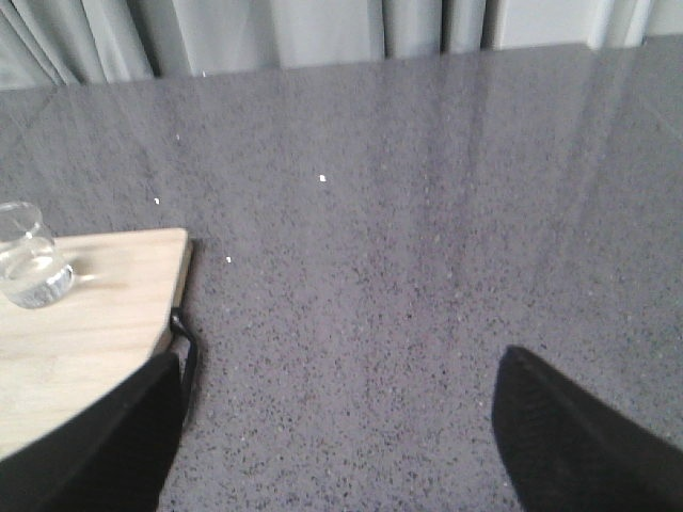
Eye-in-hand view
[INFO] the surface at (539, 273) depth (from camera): 0.394m
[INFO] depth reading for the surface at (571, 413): 0.086m
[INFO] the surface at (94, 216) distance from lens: 0.475m
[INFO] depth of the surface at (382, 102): 0.595m
